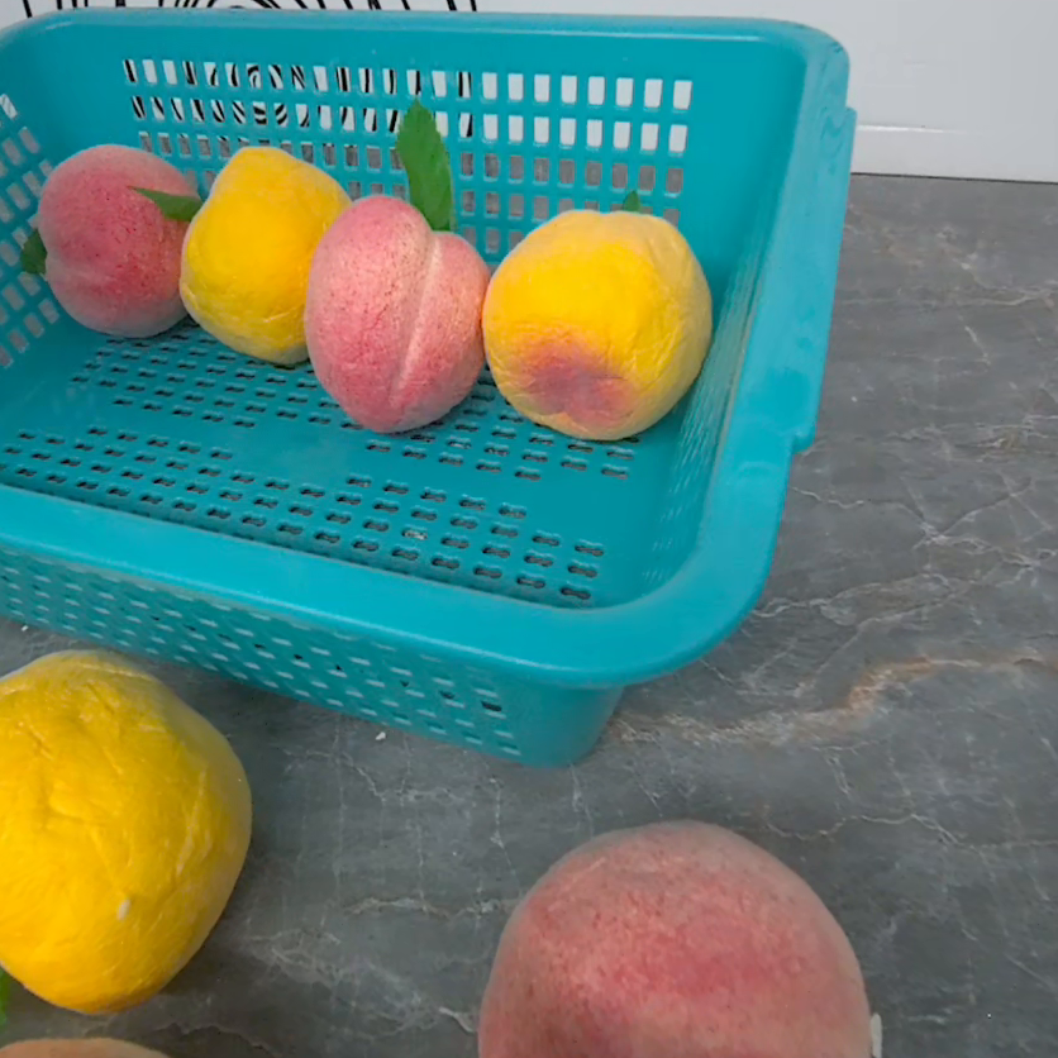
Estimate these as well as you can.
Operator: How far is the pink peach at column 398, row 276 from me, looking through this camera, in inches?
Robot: 11.1 inches
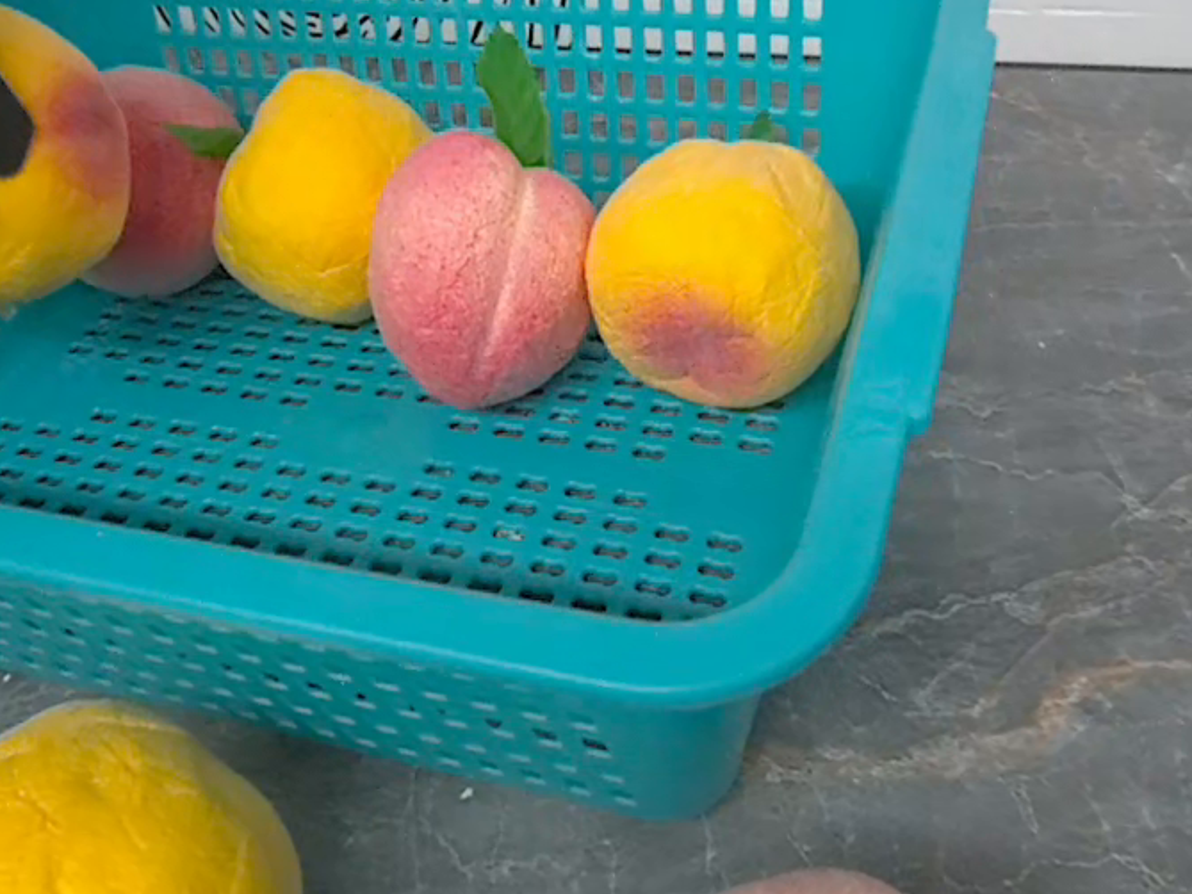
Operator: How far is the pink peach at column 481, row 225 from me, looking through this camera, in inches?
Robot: 13.1 inches
